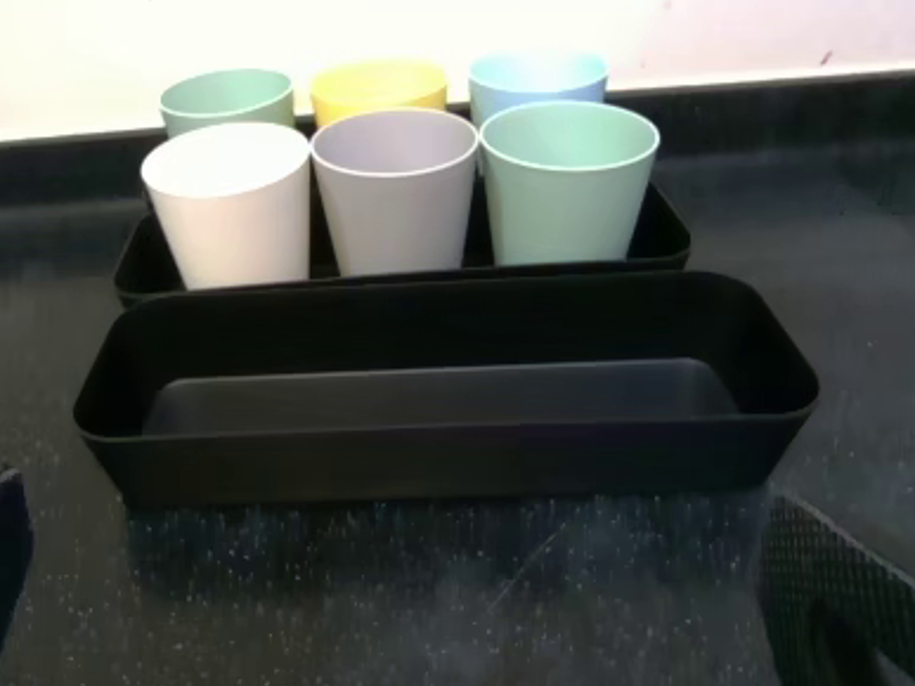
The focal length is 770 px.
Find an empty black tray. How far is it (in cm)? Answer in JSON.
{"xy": [438, 393], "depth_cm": 33.3}
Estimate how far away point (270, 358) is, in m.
0.348
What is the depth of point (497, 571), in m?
0.257
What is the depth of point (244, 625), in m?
0.247
